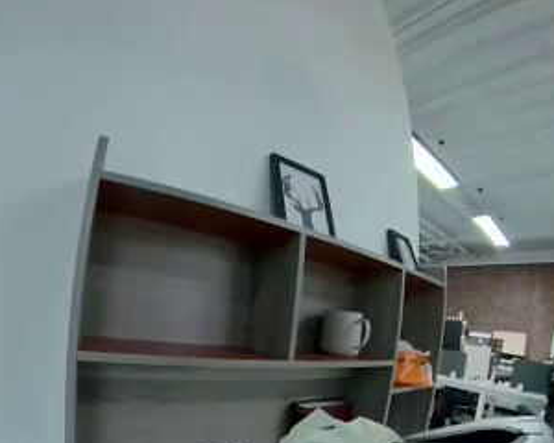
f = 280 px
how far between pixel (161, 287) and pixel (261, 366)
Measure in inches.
8.3
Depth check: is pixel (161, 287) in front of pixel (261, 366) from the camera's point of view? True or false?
False.
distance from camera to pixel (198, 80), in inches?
22.8
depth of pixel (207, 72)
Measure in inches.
23.5
